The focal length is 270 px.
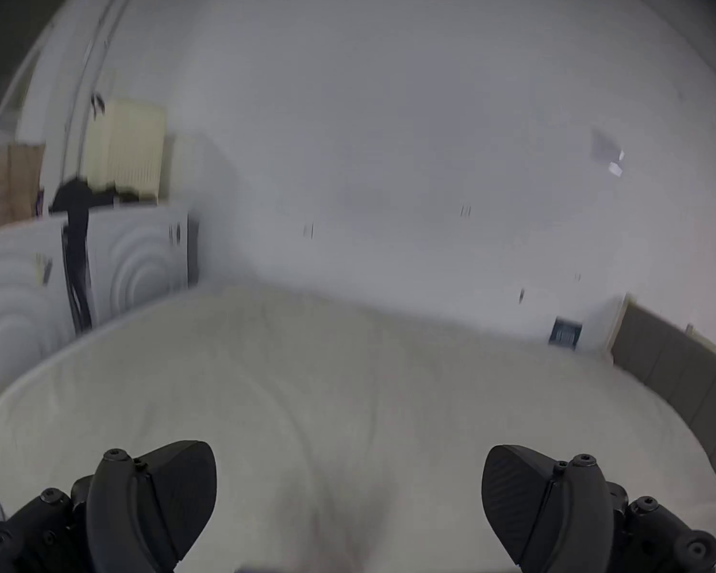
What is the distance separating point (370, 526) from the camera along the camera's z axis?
0.267 m

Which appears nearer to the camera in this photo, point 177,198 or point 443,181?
point 443,181

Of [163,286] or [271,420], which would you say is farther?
[163,286]

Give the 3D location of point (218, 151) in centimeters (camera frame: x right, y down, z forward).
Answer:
(-68.6, -69.7, 116.3)

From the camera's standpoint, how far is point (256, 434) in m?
0.391

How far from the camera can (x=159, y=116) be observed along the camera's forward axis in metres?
0.954

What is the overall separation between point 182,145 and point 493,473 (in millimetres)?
1725

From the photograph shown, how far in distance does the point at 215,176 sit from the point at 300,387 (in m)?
1.179

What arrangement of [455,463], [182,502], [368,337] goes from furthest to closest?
[368,337] → [455,463] → [182,502]

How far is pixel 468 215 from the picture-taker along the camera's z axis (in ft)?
3.466

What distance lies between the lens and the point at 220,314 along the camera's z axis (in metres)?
0.789

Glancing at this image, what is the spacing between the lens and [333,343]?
751mm

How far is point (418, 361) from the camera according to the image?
72.6cm

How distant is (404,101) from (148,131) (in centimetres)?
118.1

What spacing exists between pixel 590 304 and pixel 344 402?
4.198 ft

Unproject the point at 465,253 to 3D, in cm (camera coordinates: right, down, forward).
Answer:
(44.9, -14.5, 109.2)

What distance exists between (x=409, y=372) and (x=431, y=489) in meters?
0.345

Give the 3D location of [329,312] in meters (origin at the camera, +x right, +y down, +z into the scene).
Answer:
(-0.102, 0.092, 0.975)

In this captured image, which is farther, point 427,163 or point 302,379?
point 427,163

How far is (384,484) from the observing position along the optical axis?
1.115ft

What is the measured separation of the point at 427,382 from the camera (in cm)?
63.6

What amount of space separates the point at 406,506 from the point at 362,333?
0.575m

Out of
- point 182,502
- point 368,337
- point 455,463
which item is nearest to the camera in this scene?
point 182,502
